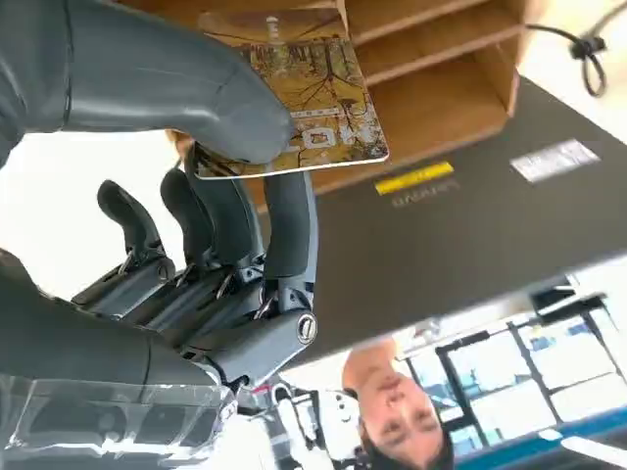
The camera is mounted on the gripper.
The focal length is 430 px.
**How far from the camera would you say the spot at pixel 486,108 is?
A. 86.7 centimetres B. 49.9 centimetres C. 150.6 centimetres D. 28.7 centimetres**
D

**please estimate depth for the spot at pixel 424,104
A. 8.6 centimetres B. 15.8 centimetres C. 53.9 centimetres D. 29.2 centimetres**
D

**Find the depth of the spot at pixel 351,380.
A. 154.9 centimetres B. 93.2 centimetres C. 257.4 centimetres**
B

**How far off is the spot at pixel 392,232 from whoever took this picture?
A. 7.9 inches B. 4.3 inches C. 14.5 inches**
C

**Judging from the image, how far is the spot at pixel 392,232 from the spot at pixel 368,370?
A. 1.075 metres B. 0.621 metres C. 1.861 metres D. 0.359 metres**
B

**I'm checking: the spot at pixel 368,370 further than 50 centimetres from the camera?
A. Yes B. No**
A

